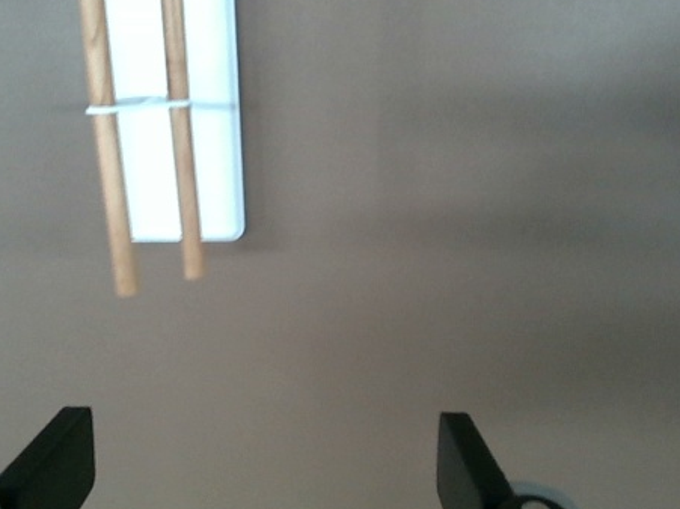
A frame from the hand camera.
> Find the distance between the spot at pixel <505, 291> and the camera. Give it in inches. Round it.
about 21 inches
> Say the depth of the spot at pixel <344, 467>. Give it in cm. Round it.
about 57 centimeters
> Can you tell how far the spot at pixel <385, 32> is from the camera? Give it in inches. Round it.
about 18 inches
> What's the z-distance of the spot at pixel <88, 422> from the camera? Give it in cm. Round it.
about 15 centimeters
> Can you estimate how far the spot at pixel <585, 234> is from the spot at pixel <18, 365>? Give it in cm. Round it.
about 52 centimeters
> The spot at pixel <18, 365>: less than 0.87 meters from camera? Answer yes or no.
yes
